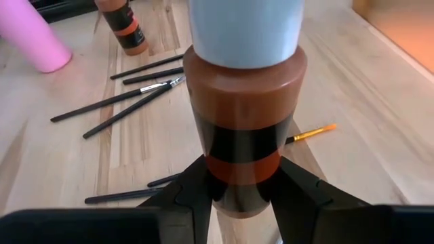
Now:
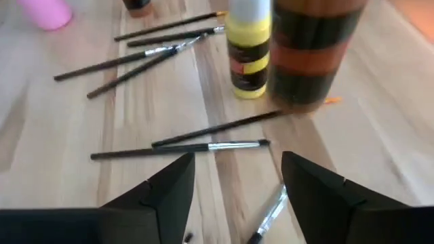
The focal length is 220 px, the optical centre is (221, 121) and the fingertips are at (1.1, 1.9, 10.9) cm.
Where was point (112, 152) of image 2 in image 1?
[106, 195]
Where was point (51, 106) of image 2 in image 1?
[47, 148]
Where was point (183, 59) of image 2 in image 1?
[178, 93]
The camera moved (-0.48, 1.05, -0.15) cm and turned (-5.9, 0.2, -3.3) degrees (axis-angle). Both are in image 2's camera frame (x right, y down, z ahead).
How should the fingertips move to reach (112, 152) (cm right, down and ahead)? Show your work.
Match in image 1: (106, 195)
Lens distortion: small, but the parallax is too slight for a reliable depth
Depth by eye ≈ 18.9 cm
Right of the camera = (x - centre x) × depth / focal length = (112 - 221) × 18.9 / 220 = -9.4 cm
Down from the camera = (y - centre y) × depth / focal length = (152 - 121) × 18.9 / 220 = 2.7 cm
Offset = (right, down, depth) - fingertips = (-9.4, 2.7, 18.9) - (1.1, 1.9, 10.9) = (-10.5, 0.8, 8.0) cm
If I closed now, would that point be between the fingertips? no
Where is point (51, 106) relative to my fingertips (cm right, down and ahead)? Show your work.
Match in image 1: (47, 148)
Lens distortion: small
With the camera's turn undone = (47, 148) rotated by (5.9, -0.2, 3.3) degrees = (46, 115)
Parallax in y = 115 - 106 = 9 px, too small to triangulate
Depth by eye ≈ 22.7 cm
Right of the camera ≈ -17.7 cm
Down from the camera ≈ -1.6 cm
Offset = (right, down, depth) - fingertips = (-17.7, -1.6, 22.7) - (1.1, 1.9, 10.9) = (-18.8, -3.5, 11.8) cm
If I closed now, would that point be between the fingertips? no
